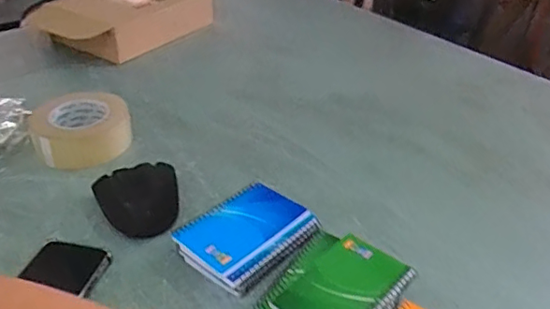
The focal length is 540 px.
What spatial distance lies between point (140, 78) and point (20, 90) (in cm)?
22.0

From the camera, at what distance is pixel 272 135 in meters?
0.802

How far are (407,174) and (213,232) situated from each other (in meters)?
0.301

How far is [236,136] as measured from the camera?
2.630 ft

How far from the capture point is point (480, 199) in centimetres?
69.9

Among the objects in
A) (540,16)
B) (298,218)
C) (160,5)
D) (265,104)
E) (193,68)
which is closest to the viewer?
(298,218)

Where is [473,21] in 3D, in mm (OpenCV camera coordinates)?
(637, -427, 1726)

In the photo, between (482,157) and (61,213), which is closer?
(61,213)

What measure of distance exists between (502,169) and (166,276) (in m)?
0.482

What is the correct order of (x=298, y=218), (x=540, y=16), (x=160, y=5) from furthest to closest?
1. (x=540, y=16)
2. (x=160, y=5)
3. (x=298, y=218)

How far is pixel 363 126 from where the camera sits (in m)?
0.828

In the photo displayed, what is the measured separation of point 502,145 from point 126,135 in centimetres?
55.9

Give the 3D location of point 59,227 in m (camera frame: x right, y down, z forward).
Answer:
(-0.254, 0.086, 0.635)

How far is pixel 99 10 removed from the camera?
1.094 metres

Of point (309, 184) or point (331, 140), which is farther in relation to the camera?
point (331, 140)

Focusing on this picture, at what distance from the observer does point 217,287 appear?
55.2cm

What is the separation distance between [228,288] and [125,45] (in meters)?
0.846

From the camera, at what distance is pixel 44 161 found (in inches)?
28.74

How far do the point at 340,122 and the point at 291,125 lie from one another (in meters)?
0.079

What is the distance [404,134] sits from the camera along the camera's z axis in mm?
814

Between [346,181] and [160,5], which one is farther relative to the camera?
[160,5]

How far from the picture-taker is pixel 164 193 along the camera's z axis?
640mm

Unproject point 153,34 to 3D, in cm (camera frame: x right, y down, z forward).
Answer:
(-28.2, -28.0, 125.3)
